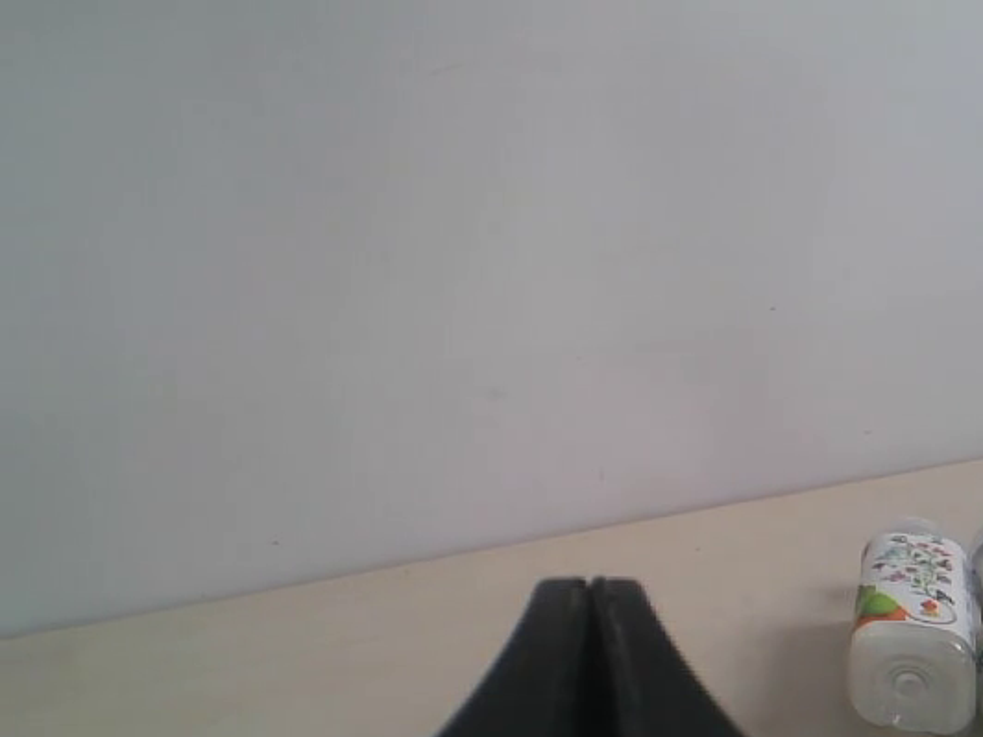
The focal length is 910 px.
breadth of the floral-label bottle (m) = 0.063
